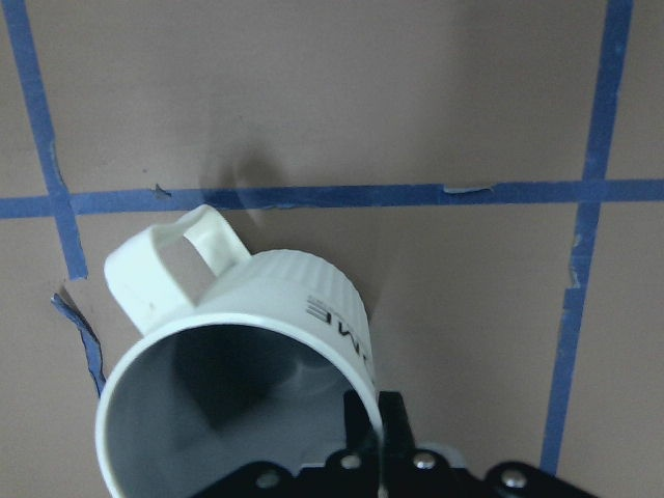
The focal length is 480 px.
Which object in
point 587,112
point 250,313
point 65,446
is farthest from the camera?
point 65,446

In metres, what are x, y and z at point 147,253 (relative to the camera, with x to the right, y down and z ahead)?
(-0.058, 0.002, 0.148)

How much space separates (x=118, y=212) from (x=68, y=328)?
0.072 metres

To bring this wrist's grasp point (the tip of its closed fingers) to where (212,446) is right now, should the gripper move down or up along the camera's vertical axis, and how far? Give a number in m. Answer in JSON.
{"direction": "down", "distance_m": 0.020}

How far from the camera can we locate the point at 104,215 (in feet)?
0.753

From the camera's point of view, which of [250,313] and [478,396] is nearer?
[250,313]

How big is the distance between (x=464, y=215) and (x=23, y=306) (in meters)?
0.227

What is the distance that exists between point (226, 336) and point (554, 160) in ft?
0.556

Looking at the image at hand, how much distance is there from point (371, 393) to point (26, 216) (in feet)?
0.637

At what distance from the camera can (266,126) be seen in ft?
0.698

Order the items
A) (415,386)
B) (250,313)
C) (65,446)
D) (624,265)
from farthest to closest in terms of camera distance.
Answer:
1. (65,446)
2. (415,386)
3. (624,265)
4. (250,313)

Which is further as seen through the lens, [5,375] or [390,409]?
[5,375]

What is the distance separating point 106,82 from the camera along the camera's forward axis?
210 millimetres

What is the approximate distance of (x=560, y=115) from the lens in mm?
205

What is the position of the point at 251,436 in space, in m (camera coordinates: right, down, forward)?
(-0.036, 0.080, 0.203)

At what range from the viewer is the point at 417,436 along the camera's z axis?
26.1 cm

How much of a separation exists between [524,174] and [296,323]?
0.132 m

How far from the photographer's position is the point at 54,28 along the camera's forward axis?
0.204m

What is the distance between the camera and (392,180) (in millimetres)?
218

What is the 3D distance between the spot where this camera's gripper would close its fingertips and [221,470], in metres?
0.065

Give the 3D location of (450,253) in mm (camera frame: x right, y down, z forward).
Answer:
(54, 3, 227)

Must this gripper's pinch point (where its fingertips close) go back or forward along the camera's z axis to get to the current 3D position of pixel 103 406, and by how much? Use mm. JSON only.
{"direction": "back", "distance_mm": 23}

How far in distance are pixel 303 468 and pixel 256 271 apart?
0.275 ft

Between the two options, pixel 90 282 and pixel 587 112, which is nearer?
pixel 587 112

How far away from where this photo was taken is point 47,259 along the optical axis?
0.782ft

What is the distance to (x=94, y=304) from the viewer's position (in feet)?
0.804

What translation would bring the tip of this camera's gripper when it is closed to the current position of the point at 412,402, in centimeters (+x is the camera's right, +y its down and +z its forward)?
(2.8, 2.3, 9.3)
